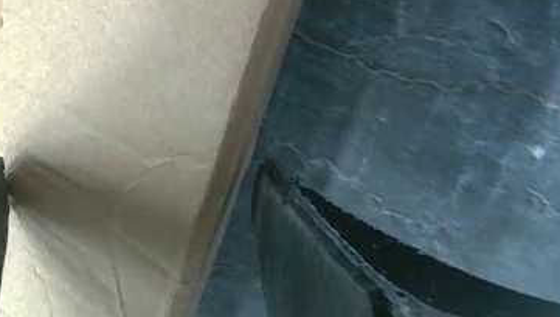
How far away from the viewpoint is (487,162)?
179 millimetres

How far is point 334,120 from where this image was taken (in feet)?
0.646

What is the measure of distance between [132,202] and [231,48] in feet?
0.122

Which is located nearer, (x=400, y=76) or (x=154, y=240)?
(x=154, y=240)

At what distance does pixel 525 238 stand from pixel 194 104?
0.318 ft

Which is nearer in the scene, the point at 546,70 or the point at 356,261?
the point at 356,261

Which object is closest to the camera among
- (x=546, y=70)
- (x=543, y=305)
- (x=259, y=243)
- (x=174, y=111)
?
(x=543, y=305)

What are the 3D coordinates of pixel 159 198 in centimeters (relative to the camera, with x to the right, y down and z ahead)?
(-2.3, 0.8, 12.6)

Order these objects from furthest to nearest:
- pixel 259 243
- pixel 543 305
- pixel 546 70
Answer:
pixel 546 70, pixel 259 243, pixel 543 305

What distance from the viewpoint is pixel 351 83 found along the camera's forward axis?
0.193 m

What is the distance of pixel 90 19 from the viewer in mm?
127

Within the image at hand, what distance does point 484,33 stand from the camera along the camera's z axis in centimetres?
17.4

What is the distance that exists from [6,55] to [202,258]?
0.201ft

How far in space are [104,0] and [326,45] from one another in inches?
3.29

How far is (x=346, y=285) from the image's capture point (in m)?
0.091

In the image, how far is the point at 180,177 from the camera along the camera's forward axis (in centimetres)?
12.4

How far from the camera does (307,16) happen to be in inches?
7.68

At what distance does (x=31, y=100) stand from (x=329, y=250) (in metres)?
0.075

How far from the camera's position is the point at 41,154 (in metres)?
0.138

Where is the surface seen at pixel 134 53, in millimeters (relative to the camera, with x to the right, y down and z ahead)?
(-27, -20, 123)

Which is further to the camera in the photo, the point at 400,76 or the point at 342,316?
the point at 400,76

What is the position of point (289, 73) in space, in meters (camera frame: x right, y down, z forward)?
(0.002, -0.025, 0.201)

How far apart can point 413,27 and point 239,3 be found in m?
0.080
